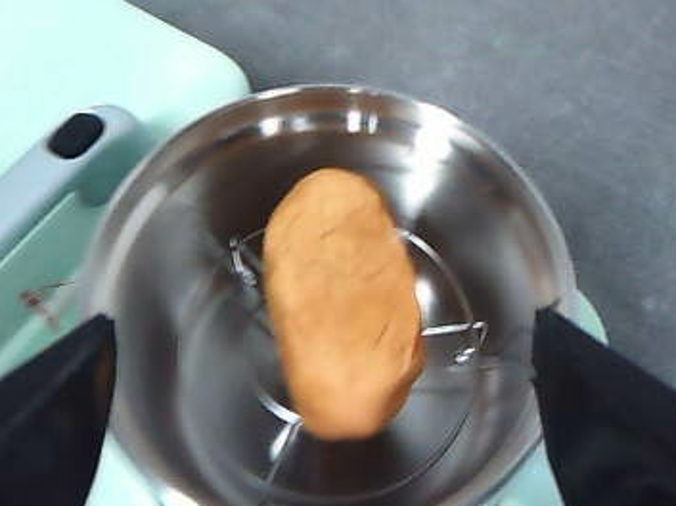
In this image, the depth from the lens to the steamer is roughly 29.6 centimeters.
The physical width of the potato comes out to 4.7 centimeters.
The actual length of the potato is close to 8.8 centimeters.
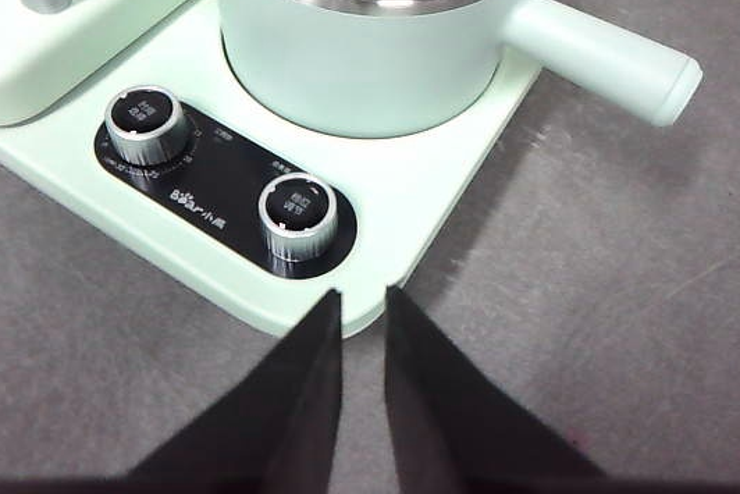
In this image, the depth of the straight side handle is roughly 26.5 centimeters.
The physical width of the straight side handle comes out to 2.8 centimeters.
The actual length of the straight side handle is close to 8.1 centimeters.
